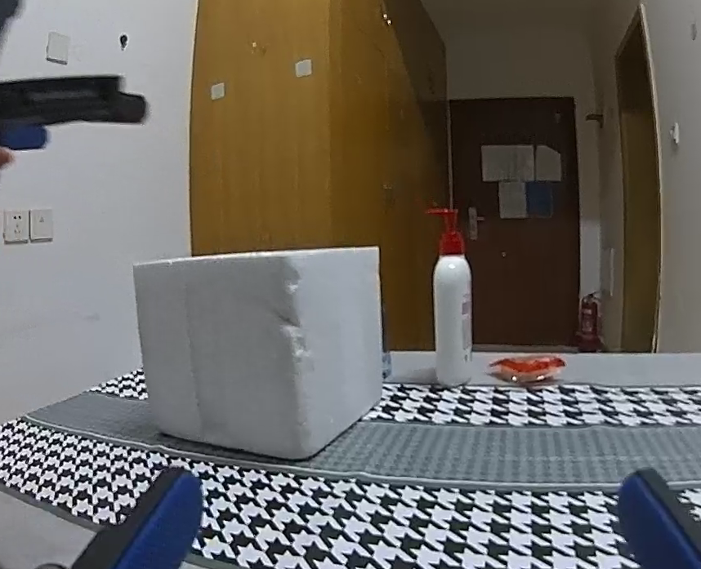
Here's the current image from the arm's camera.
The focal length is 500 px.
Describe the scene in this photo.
A white foam box, a white pump bottle with a red top and a small red packet sit on a table with a patterned covering. Behind the table are a tall wooden cabinet, a dark door with papers on it and a fire extinguisher. Blue and black gripper fingers show at the bottom edges, and another dark device pokes in at the upper left.
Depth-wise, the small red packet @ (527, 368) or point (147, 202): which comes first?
the small red packet @ (527, 368)
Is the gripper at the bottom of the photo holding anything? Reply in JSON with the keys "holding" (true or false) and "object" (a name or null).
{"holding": false, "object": null}
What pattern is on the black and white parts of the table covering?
They have a houndstooth pattern.
